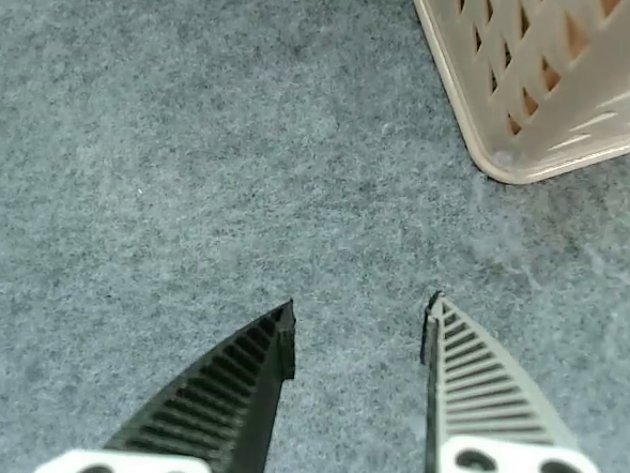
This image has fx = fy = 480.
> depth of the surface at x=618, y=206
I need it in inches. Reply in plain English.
About 6.8 inches from the camera.
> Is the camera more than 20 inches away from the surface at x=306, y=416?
no
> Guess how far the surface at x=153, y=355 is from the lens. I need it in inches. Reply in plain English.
Close to 7.1 inches.
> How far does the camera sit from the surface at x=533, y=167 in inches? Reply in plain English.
It's 6.8 inches away.
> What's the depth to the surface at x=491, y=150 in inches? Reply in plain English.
That's 6.7 inches.
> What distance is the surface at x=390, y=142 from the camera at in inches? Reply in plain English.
Close to 7.4 inches.
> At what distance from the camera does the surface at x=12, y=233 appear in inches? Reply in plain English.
It's about 7.7 inches away.
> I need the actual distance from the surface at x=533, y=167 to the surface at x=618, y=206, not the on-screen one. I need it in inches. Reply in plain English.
Roughly 1.4 inches in a straight line.
